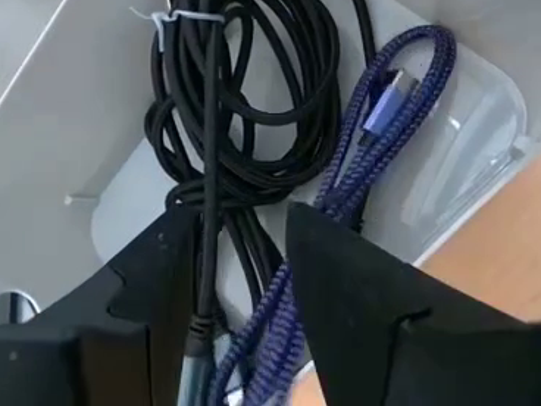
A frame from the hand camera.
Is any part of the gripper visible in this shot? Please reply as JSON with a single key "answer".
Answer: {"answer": "yes"}
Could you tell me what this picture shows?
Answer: A dark two-fingered gripper is reaching over a pale plastic container holding a bundled black cable and a blue-purple braided cable.
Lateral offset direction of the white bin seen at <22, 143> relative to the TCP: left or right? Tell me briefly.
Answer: Left, no doubt.
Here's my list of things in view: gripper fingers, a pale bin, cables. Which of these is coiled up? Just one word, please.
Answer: Cables
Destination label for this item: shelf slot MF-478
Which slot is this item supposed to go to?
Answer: It should go to shelf slot MF-478.
